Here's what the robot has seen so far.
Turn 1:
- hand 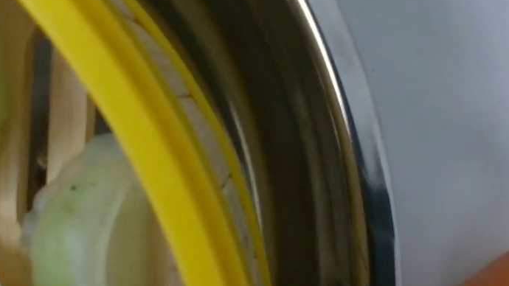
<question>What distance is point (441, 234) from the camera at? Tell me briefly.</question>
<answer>Point (441, 234) sits 20 cm from the camera.</answer>
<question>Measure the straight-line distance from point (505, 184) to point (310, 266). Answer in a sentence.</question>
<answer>The segment joining point (505, 184) and point (310, 266) has a length of 9 cm.</answer>
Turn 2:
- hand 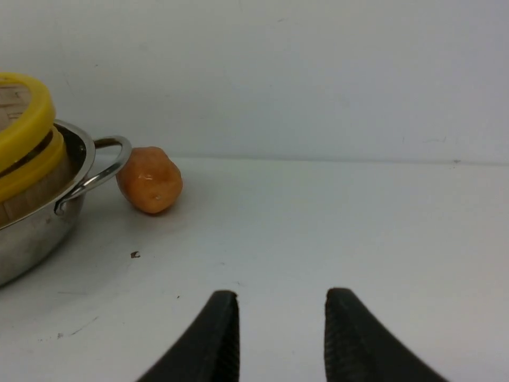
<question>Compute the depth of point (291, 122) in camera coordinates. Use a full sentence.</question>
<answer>The distance from the camera to point (291, 122) comes out to 58 cm.</answer>
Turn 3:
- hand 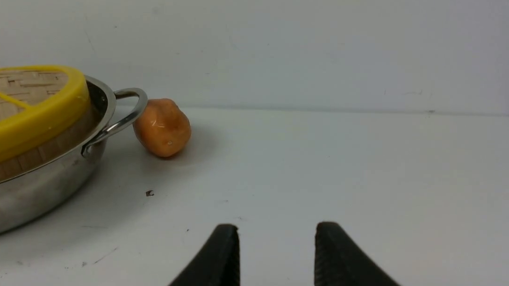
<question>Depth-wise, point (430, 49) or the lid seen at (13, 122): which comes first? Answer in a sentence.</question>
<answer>Measured from the camera, the closer of point (430, 49) and the lid seen at (13, 122) is the lid seen at (13, 122).</answer>
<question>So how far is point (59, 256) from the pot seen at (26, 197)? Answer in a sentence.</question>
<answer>The direct distance between point (59, 256) and the pot seen at (26, 197) works out to 6 cm.</answer>
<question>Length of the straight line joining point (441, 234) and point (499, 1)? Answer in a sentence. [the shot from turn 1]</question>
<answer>Taking depth into account, point (441, 234) and point (499, 1) are 7 cm apart.</answer>
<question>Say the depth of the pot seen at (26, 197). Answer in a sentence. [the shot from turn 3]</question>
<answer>The range from the camera to the pot seen at (26, 197) is 36 cm.</answer>
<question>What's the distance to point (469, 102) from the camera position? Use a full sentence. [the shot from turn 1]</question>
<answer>The distance from the camera to point (469, 102) comes out to 21 cm.</answer>
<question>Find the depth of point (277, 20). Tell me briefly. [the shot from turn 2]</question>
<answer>The depth of point (277, 20) is 52 cm.</answer>
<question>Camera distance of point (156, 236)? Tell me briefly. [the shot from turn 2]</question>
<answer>The distance between the lens and point (156, 236) is 46 cm.</answer>
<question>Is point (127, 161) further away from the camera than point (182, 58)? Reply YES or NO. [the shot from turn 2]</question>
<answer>NO</answer>
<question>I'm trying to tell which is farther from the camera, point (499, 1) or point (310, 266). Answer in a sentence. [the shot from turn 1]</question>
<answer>Between point (499, 1) and point (310, 266), the object deeper in the scene is point (499, 1).</answer>
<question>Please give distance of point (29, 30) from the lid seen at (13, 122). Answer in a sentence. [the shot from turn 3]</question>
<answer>Point (29, 30) and the lid seen at (13, 122) sit about 32 cm from each other.</answer>
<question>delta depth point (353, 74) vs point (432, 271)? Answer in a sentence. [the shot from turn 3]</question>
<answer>The depth of point (353, 74) exceeds that of point (432, 271) by 23 cm.</answer>
